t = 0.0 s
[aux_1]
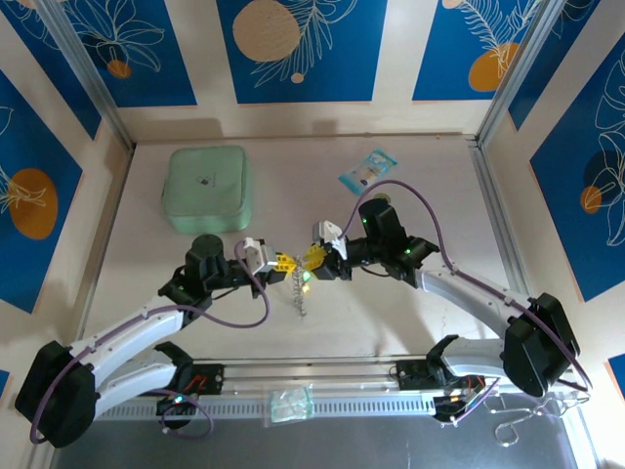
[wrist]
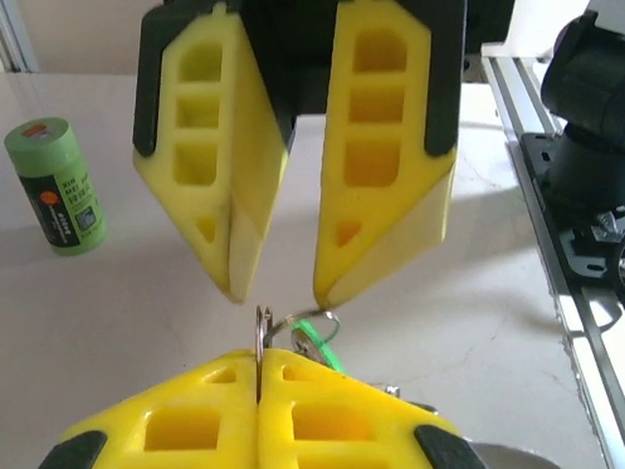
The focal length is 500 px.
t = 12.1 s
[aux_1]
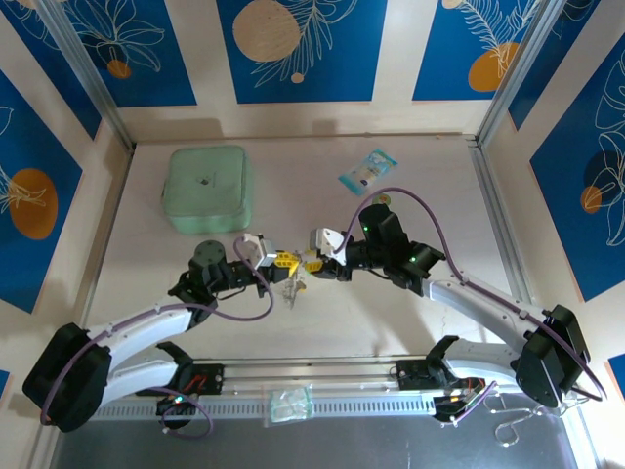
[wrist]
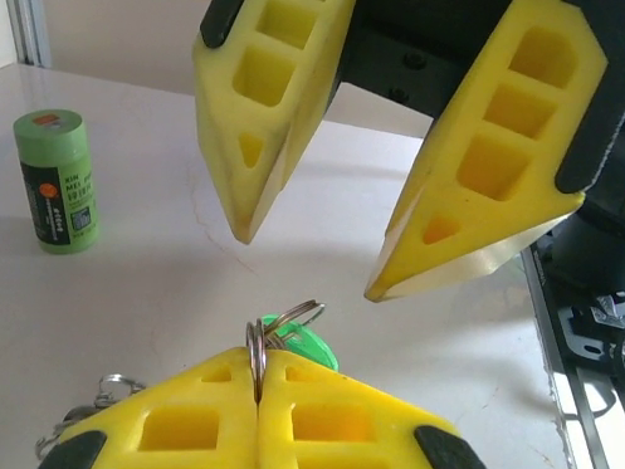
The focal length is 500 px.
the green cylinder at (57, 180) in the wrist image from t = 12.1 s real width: 0.05 m
